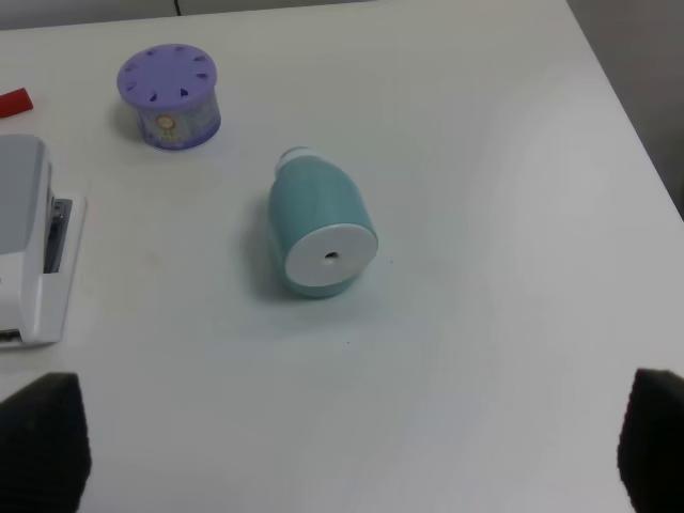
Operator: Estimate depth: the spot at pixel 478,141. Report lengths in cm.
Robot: 52.5cm
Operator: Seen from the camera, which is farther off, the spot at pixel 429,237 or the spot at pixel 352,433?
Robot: The spot at pixel 429,237
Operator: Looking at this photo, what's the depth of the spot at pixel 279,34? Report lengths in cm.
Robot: 62.5cm
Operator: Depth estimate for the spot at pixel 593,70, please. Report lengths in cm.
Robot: 57.0cm
